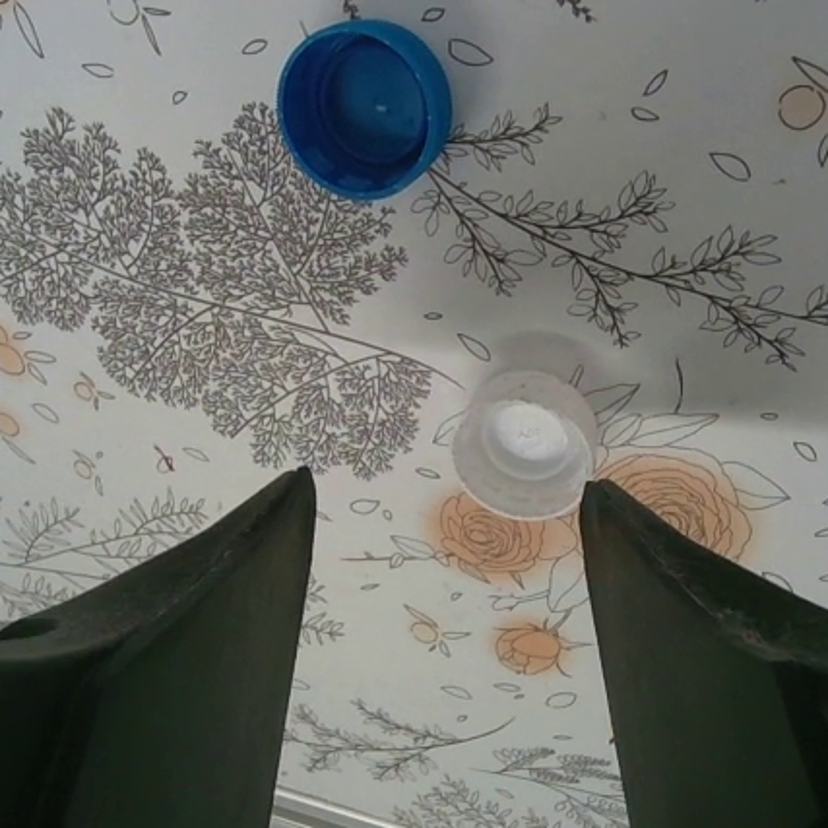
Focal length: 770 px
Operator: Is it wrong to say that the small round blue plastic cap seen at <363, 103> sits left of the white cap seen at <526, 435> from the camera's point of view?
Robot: no
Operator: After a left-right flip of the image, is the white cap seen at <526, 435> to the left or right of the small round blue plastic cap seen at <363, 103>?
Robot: left
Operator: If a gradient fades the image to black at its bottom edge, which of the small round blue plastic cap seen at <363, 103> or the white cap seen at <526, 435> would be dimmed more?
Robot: the white cap
